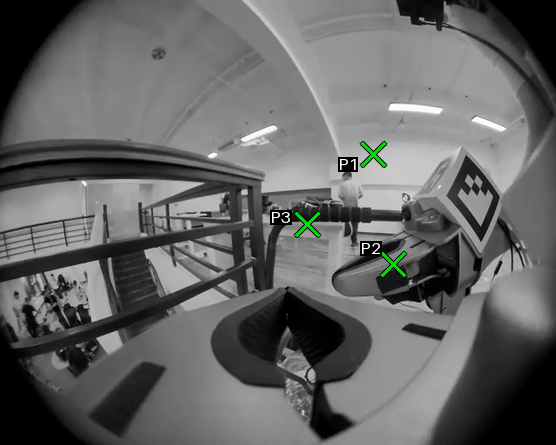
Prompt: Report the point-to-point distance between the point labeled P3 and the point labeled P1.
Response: In the real scene, the point labeled P3 and the point labeled P1 are separated by 4.01 metres, point to point.

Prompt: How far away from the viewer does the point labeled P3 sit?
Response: The camera is separated from the point labeled P3 by 0.67 metres.

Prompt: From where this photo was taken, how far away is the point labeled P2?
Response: Judging by eye, the point labeled P2 is 0.10 metres from the camera.

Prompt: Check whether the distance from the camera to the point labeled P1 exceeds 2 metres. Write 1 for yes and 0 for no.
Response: 1

